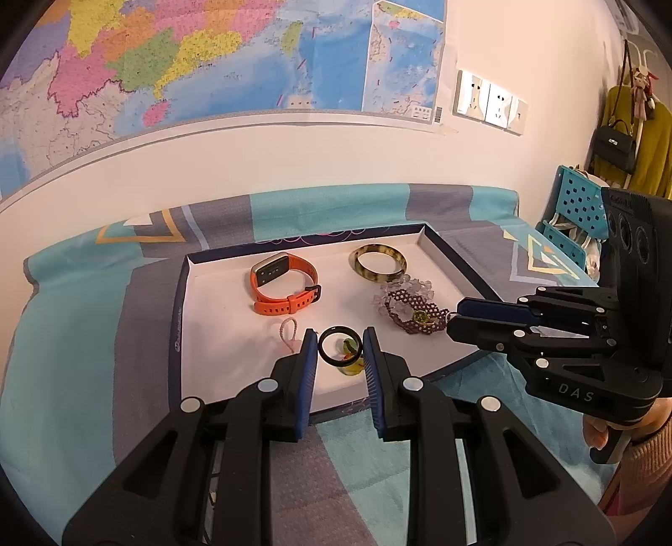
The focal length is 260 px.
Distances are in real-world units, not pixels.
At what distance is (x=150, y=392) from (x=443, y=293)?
0.30 m

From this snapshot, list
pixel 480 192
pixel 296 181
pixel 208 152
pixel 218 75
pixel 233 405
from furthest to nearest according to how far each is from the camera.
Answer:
pixel 480 192
pixel 296 181
pixel 208 152
pixel 218 75
pixel 233 405

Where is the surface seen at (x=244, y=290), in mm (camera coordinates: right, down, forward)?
(-93, 19, 246)

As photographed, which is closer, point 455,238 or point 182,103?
point 182,103

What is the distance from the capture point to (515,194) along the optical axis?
0.52m

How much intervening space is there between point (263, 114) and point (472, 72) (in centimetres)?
36.9

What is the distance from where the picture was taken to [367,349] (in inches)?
4.05

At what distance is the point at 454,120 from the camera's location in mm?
366

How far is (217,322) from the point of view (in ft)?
0.69

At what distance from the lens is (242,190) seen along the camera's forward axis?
0.32m

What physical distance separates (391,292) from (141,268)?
0.29 m

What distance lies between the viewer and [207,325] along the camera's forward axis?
208mm

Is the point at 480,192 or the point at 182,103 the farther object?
the point at 480,192

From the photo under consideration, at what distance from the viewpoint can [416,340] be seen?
21.8cm

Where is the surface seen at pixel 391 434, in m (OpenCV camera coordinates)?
(0.016, 0.049, 0.065)

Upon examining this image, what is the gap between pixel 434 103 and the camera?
13.27 inches

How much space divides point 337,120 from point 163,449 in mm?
369

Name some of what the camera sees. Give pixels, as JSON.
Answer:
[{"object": "green bead ring", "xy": [348, 359]}]
